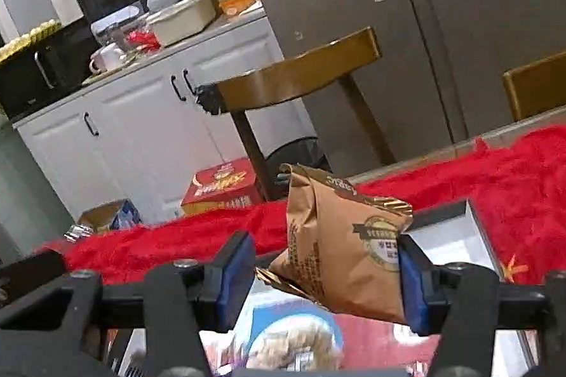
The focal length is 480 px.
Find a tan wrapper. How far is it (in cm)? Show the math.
Position in the image: (338, 259)
Edges: (330, 310), (359, 195)
Apparent span = sqrt((359 - 330)**2 + (310 - 195)**2) = 119 px
Actual span ~ 3.3 cm
Depth = focal length * actual span / apparent span = 480 * 3.3 / 119 = 13.3 cm
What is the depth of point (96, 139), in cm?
191.5
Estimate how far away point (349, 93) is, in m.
1.13
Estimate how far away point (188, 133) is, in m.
1.90
